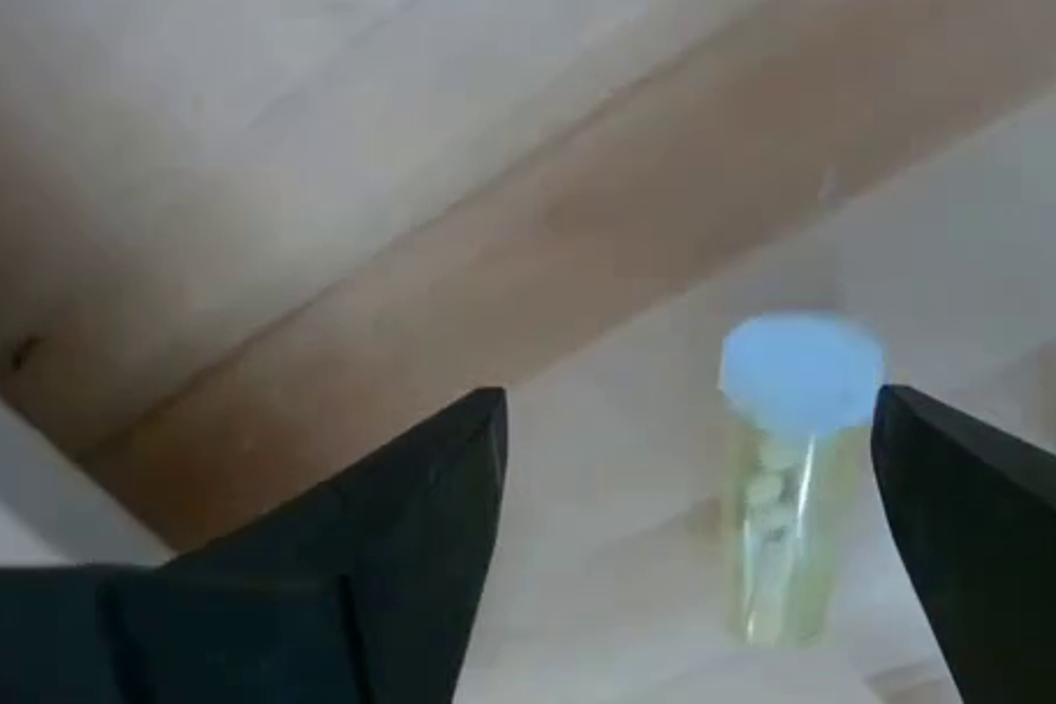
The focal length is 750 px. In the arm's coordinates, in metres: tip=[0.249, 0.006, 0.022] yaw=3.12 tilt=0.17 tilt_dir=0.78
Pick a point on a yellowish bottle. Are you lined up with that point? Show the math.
Yellowish bottle: at (802, 360)
Where the gripper would land: (707, 297)
Error right in the picture ≈ 0.017 m
Error up in the picture ≈ -0.006 m
Picture right, in the arm's axes = (cos(yaw), sin(yaw)) = (cos(3.12), sin(3.12)) = (-1.000, 0.022)
Picture up, in the arm's axes = (-sin(yaw), cos(yaw)) = (-0.022, -1.000)
Move = error right × picture right + error up × picture up = 0.017 × (-1.000, 0.022) + (-0.006) × (-0.022, -1.000) = (-0.017, 0.006) m
Target = tip + move = (0.249, 0.006) + (-0.017, 0.006) = (0.232, 0.012) m
Distance to move = √((-0.017)² + 0.006²) = 0.018 m
Lined up (within 0.02 m)? 0.018 < 0.02, so yes
